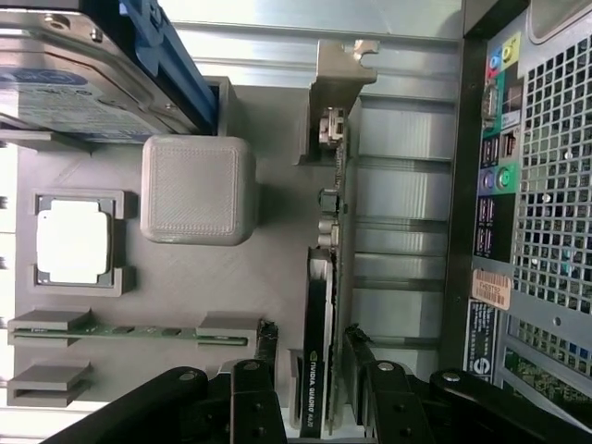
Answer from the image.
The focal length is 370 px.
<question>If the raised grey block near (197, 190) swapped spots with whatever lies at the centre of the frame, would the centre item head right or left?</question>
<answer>Left</answer>
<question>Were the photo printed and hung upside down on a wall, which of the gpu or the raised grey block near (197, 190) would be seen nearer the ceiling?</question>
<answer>The gpu</answer>
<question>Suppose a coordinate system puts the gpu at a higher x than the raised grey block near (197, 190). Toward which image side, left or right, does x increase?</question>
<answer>Right</answer>
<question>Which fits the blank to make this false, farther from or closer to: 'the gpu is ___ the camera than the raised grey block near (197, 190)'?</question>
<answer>Closer to</answer>
